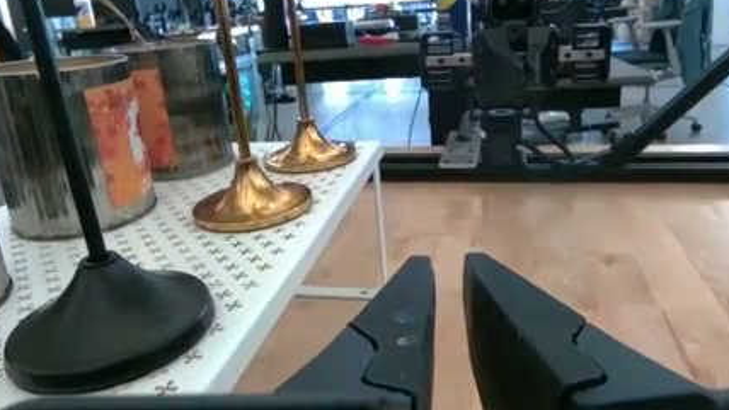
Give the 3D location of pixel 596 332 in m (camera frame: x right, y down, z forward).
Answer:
(0.030, 0.017, 0.071)

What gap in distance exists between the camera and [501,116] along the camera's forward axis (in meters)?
0.701

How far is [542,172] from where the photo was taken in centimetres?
70.4

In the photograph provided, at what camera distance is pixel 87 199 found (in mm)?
187

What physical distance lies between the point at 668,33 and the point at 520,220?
12.309 feet

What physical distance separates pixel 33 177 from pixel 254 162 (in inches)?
4.31

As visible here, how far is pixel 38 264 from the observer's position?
270mm

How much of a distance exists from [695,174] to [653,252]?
0.738ft

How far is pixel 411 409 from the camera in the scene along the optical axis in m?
0.057

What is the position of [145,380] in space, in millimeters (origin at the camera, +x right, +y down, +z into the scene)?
(-69, 55, 179)

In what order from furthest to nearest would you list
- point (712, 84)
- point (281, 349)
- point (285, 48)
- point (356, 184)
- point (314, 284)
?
point (285, 48), point (712, 84), point (314, 284), point (281, 349), point (356, 184)

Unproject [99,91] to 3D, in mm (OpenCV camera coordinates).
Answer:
(-134, -58, 283)

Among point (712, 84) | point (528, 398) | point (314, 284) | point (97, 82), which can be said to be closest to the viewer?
point (528, 398)

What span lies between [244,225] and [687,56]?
13.270 ft

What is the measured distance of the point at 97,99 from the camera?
0.283 metres

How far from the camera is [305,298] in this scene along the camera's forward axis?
1.590 ft

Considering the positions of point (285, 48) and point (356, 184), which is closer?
point (356, 184)

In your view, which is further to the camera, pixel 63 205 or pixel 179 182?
pixel 179 182

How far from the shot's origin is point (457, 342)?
0.406 m

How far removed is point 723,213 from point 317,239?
50.9 cm

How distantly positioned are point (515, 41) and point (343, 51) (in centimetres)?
60.9

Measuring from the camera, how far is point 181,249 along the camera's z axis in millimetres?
273

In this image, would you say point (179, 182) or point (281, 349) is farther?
point (281, 349)
